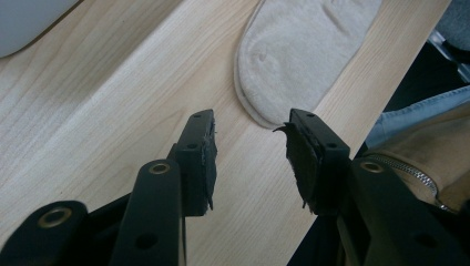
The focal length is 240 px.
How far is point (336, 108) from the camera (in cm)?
19.3
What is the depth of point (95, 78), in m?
0.153
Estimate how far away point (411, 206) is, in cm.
5.8
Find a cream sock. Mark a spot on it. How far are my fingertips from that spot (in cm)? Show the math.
Where the fingertips would meet: at (255, 149), depth: about 11.4 cm
Cream sock: at (303, 39), depth: about 19.1 cm
Ahead = object depth - fingertip depth = 19.1 - 11.4 = 7.7 cm
Right of the fingertips: about 4.5 cm
Down from the fingertips: about -8.2 cm
Distance = sqrt(ahead^2 + right^2 + down^2) = sqrt(7.7^2 + 4.5^2 + (-8.2)^2) = 12.1 cm
